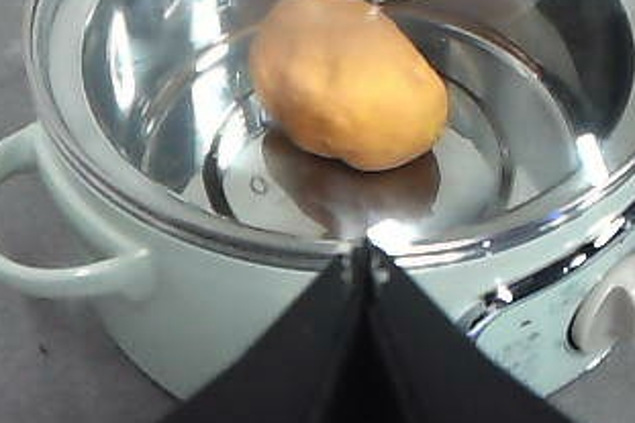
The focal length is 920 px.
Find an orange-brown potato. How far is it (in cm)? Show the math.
Pixel: (339, 76)
Edge pixels: (271, 10), (417, 156)
Size in the image = √((417 − 271)² + (156 − 10)²) = 206 px
Physical size ≈ 8.8 cm
Distance = focal length × physical size / size in the image = 920 × 8.8 / 206 = 39.3 cm
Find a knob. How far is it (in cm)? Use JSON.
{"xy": [617, 313], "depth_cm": 31.4}
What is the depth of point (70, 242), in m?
0.433
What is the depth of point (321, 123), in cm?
37.9
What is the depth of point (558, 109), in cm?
42.3
